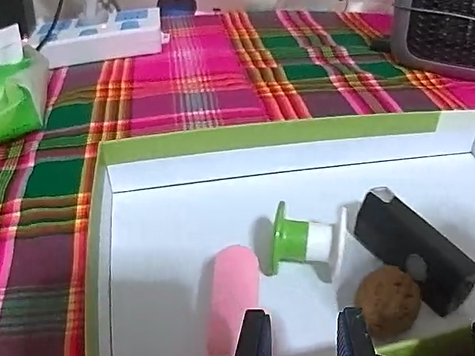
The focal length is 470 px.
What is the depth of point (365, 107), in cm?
35.9
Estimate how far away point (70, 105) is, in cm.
33.1
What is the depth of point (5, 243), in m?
0.217
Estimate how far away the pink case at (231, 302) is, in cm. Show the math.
True size ≈ 2.0 cm
Edges: (209, 300), (259, 305)
Size in pixels = √((259 - 209)² + (305 - 300)²) = 50 px
Distance = focal length · true size / size in pixels = 470 · 2.0 / 50 = 18.8 cm
